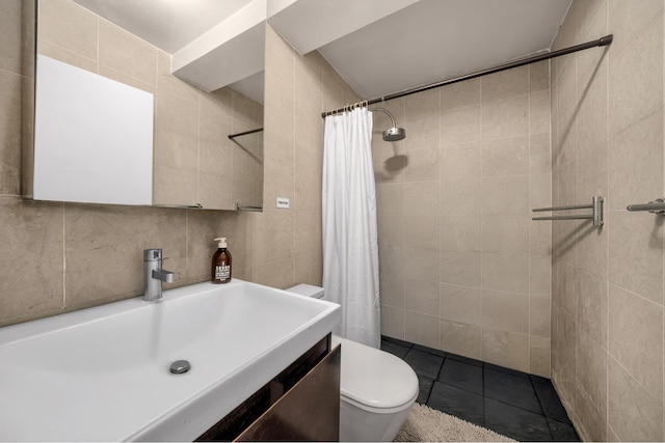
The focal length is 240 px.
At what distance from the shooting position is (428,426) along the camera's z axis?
3.79 feet

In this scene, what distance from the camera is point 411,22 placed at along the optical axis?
52.7 inches

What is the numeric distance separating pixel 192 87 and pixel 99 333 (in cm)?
81

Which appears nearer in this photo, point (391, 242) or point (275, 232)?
point (275, 232)

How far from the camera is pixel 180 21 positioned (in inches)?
31.6

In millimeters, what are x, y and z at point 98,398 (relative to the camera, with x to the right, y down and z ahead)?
(-455, 345, 461)

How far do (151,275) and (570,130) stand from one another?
195cm

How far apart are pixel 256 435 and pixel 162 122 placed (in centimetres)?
91

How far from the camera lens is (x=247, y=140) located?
3.47 ft

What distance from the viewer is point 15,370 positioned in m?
0.43

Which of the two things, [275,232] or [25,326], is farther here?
[275,232]

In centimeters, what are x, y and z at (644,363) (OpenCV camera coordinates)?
(96, 44, 73)

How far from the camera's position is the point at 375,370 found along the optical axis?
3.31 ft

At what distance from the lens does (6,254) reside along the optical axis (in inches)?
21.4

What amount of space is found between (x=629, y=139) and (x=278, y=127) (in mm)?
1371

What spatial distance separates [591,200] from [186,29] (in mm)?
1744

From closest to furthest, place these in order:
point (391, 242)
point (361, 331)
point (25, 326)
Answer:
point (25, 326) < point (361, 331) < point (391, 242)

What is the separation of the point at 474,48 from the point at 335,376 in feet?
6.56

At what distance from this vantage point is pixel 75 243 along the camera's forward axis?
2.09 ft

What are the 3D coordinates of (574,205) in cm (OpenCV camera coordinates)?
(115, -7, 113)

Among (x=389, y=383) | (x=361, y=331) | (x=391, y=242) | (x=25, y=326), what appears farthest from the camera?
(x=391, y=242)

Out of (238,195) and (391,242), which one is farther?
(391,242)

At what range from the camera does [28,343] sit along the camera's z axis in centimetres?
47
